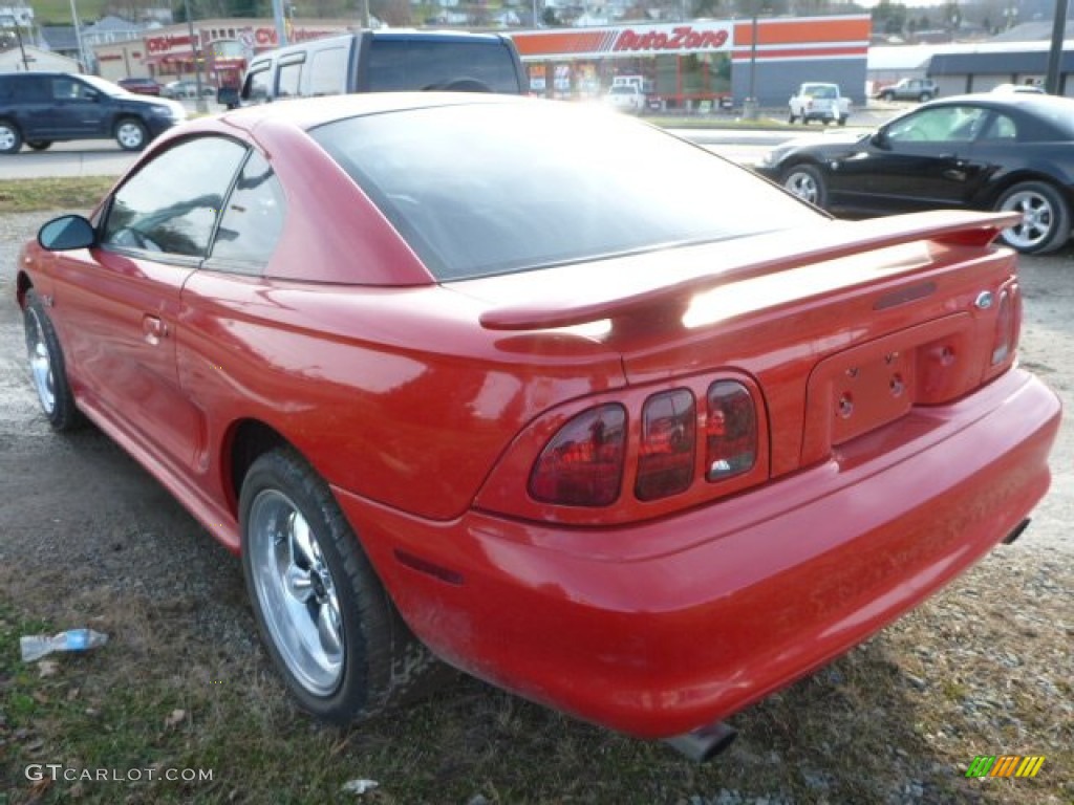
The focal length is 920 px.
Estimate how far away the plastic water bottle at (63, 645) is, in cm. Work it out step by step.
Edge pixels: (19, 649), (106, 638)
Physical size ≈ 25.9 cm
Size in the image = √((106 - 19)² + (649 - 638)²) = 88 px
Distance from the camera = focal length × physical size / size in the image = 920 × 25.9 / 88 = 270.8 cm
